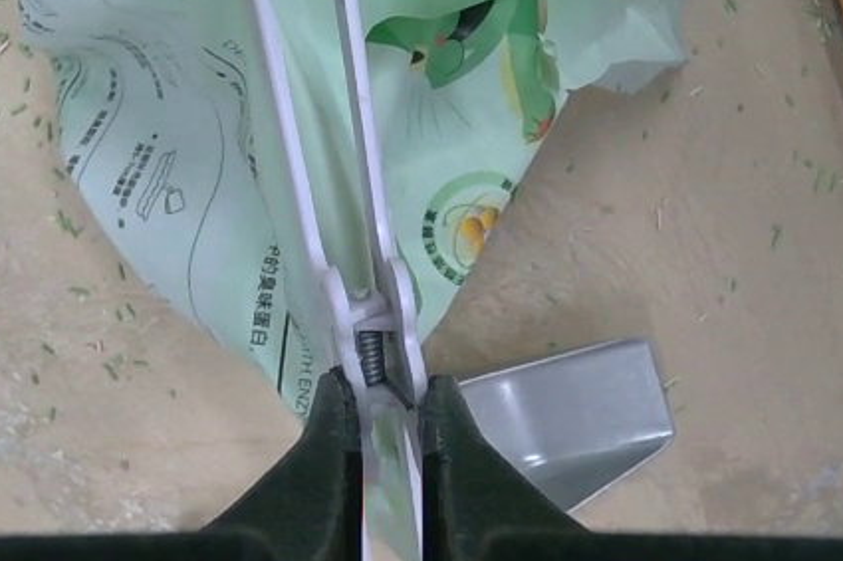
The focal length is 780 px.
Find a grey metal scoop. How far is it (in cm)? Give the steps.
Pixel: (576, 417)
Opposite edges: (553, 355), (593, 496)
Size in the image = √((593 - 553)² + (496 - 355)²) = 147 px
Real size ≈ 6.3 cm
Depth = focal length · real size / size in the image = 780 · 6.3 / 147 = 33.4 cm
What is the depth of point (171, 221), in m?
0.253
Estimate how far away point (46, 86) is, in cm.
30.7
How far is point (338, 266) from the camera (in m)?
0.150
